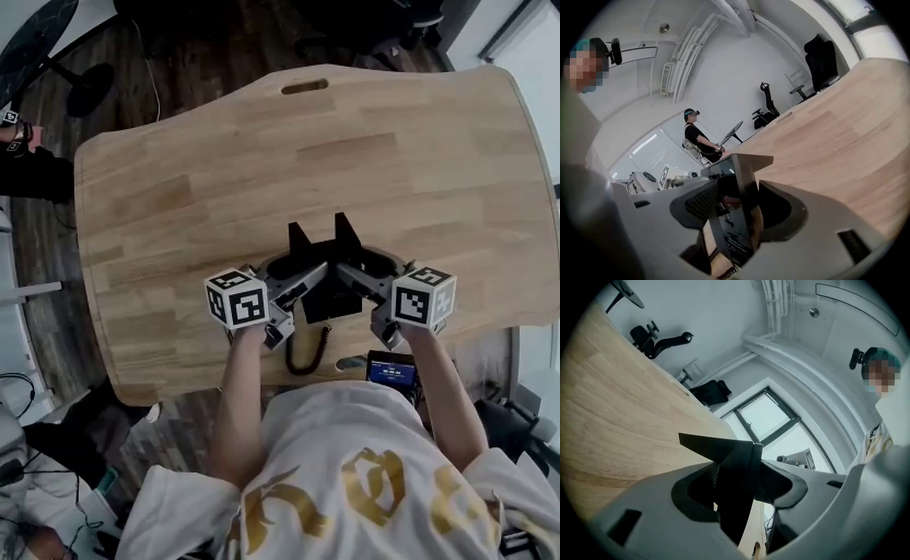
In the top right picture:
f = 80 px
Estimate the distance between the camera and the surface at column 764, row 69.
Looks like 132cm.
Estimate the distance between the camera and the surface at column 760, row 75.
Looks like 143cm.
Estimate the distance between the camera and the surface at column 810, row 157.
Looks like 16cm.
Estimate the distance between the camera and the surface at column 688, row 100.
Looks like 234cm.
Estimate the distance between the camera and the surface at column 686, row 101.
Looks like 237cm.
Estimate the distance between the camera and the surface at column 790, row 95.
Looks like 143cm.
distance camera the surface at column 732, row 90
The camera is 179cm from the surface at column 732, row 90.
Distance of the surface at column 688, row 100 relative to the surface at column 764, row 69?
About 238cm.
